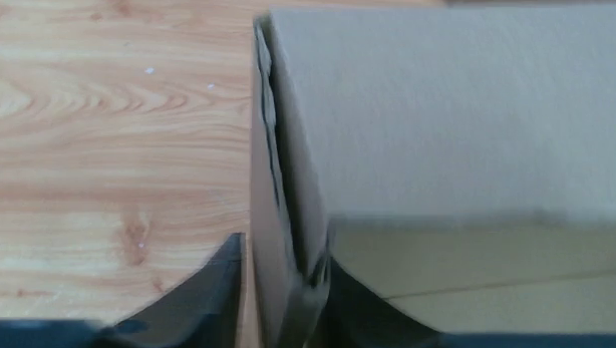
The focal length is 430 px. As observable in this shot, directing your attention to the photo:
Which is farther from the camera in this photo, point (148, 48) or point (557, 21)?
point (148, 48)

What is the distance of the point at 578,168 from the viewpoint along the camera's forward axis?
12.2cm

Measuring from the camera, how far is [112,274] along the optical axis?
240 mm

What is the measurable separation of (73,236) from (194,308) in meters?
0.201

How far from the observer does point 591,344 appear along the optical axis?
34 mm

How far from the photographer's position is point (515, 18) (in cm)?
14.5

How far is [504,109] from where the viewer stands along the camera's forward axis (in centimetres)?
12.5

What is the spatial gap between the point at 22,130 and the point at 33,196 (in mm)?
47

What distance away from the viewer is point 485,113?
0.123 meters

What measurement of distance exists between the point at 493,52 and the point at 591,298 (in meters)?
0.204

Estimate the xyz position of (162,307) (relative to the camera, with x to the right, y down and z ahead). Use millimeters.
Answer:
(-29, 26, 82)

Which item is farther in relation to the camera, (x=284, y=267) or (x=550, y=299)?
(x=550, y=299)

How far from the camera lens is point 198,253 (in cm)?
25.2

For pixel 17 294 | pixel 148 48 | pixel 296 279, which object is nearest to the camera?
pixel 296 279

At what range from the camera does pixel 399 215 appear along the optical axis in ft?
0.344

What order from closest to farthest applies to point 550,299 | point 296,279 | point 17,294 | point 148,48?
point 296,279, point 17,294, point 550,299, point 148,48

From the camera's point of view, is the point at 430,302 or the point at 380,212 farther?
the point at 430,302

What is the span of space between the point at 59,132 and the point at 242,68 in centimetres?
13.0

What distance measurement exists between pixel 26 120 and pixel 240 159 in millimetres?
142

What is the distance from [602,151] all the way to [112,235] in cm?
23.7

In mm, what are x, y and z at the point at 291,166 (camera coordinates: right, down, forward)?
(-4, -2, 110)

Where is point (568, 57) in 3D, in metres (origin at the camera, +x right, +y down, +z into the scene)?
(0.079, -0.035, 0.139)

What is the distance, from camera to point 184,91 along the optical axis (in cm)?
29.5
